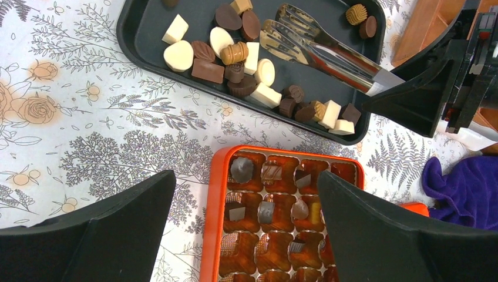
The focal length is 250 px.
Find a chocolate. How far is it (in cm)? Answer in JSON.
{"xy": [208, 71], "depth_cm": 28.9}
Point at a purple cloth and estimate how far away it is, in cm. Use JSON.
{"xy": [464, 190], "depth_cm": 44.7}
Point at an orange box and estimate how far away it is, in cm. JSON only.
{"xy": [260, 236], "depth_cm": 27.4}
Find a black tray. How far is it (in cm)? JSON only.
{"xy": [145, 17], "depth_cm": 28.2}
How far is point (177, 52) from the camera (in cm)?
27.6
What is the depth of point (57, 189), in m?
0.244
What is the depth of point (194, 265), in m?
0.288
